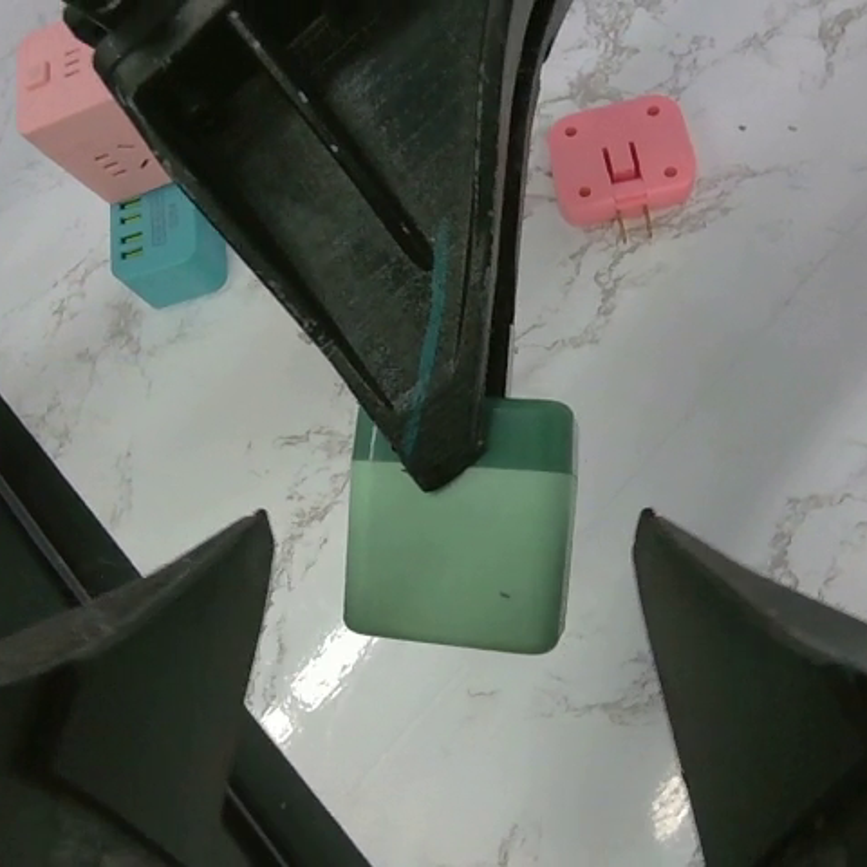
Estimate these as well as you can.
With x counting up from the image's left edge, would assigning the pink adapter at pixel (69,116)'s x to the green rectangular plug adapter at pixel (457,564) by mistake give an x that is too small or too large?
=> Too small
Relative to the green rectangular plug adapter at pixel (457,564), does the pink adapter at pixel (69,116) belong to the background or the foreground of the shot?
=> The background
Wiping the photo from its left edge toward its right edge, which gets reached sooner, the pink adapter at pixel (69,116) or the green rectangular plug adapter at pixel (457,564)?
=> The pink adapter
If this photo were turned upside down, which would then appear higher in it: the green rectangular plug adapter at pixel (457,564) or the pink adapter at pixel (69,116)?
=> The green rectangular plug adapter
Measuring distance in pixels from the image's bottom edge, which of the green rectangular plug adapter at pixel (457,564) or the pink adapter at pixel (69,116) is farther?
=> The pink adapter
